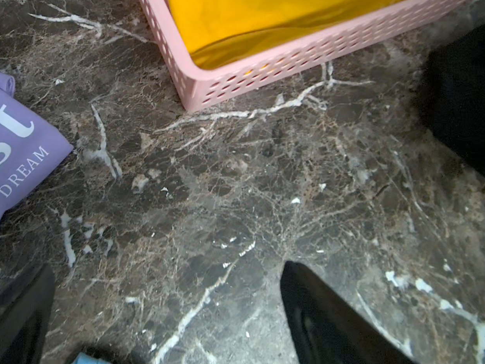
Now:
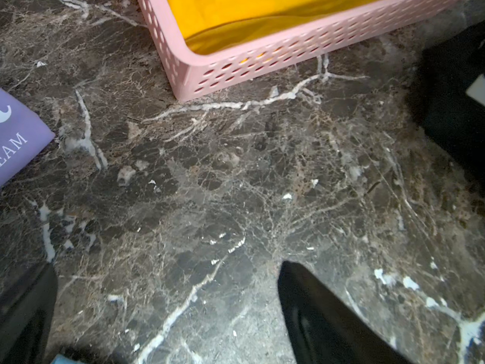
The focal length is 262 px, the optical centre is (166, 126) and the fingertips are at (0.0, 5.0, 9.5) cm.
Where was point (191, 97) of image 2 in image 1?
[199, 108]
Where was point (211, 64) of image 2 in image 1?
[216, 78]
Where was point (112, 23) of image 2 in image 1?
[123, 41]
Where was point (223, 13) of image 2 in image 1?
[227, 27]
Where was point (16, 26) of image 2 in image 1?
[36, 48]
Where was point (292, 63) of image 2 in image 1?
[297, 71]
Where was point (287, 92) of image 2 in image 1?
[292, 99]
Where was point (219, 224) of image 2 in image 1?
[230, 229]
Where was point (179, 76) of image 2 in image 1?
[187, 89]
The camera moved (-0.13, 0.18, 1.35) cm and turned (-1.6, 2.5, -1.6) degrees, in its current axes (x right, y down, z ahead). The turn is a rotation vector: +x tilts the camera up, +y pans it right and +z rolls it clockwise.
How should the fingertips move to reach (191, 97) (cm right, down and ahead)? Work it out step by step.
In image 1: (199, 108)
Lens distortion: small
With the camera's turn undone = (199, 108) rotated by (1.6, -2.5, 1.6) degrees = (188, 102)
Shift in y = 102 - 97 = 5 px, too small to triangulate
Depth: about 23.1 cm
Right of the camera: about 2.2 cm
Down from the camera: about -2.4 cm
Offset = (right, down, depth) - fingertips = (2.2, -2.4, 23.1) - (0.0, 5.0, 9.5) = (2.2, -7.4, 13.6) cm
Between the fingers? no
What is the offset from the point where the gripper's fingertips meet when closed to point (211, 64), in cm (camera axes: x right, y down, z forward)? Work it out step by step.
In image 1: (216, 78)
Lens distortion: small
With the camera's turn undone = (216, 78) rotated by (1.6, -2.5, 1.6) degrees = (206, 72)
Shift in y = 72 - 64 = 8 px, too small to triangulate
Depth: about 16.6 cm
Right of the camera: about 2.8 cm
Down from the camera: about -3.7 cm
Offset = (right, down, depth) - fingertips = (2.8, -3.7, 16.6) - (0.0, 5.0, 9.5) = (2.8, -8.7, 7.1) cm
Between the fingers? no
